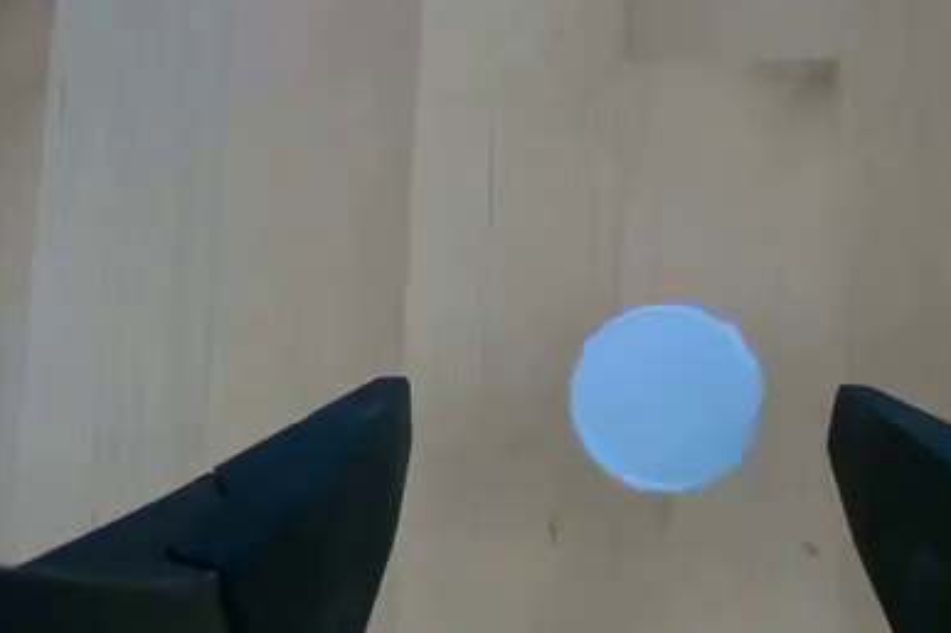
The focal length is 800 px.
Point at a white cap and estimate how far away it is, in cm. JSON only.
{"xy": [668, 375], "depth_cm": 11.3}
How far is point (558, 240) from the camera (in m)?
0.177
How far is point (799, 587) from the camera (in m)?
0.164
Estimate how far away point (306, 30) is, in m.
0.188
